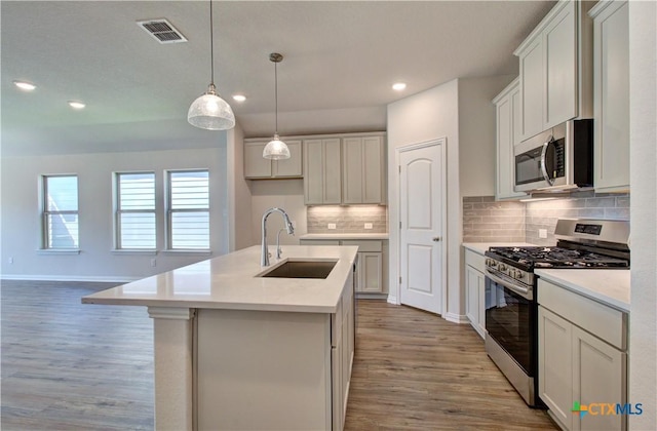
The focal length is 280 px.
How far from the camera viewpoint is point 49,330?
311 centimetres

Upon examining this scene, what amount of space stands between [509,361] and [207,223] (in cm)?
497

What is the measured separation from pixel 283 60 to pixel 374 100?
1.48 metres

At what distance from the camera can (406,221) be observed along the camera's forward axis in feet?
12.1

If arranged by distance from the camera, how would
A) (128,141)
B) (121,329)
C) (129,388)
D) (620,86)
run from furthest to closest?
(128,141) > (121,329) > (129,388) > (620,86)

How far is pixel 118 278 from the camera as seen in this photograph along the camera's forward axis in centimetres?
540

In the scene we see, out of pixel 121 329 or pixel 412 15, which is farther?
pixel 121 329

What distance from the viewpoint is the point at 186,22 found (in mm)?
2160

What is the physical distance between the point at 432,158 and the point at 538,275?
1.99m

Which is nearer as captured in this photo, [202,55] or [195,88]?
[202,55]

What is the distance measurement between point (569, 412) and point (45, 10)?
4.18m

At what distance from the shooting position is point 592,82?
65.6 inches

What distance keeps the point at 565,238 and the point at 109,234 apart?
6976mm

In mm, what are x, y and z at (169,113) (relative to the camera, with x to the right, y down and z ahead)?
(-2400, -1546, 4223)

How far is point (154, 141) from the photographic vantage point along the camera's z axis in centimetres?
503

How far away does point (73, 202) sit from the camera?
560 cm

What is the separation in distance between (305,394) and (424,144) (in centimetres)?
306

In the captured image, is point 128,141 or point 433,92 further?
point 128,141

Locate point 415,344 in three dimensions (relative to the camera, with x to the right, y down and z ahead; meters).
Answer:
(0.83, 1.23, 2.66)

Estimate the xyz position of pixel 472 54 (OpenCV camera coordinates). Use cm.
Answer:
(137, -153, 266)

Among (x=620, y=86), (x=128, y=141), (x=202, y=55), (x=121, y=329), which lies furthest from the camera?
(x=128, y=141)

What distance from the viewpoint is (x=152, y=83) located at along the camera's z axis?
10.6 feet

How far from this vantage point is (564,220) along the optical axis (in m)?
2.36
